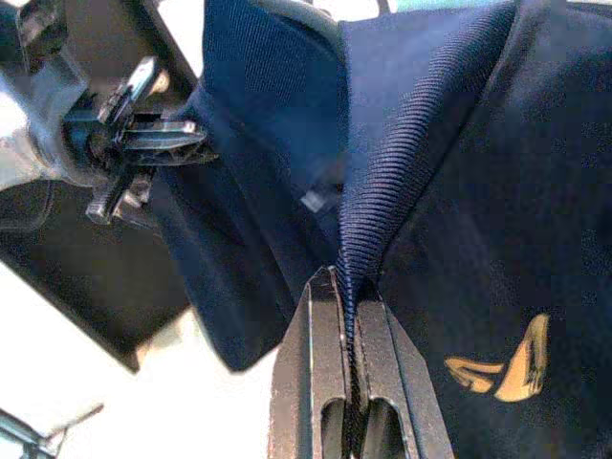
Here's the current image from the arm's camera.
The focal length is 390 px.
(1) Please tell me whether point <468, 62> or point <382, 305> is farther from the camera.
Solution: point <468, 62>
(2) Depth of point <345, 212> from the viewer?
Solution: 9 cm
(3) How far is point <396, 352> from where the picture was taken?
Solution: 7 cm
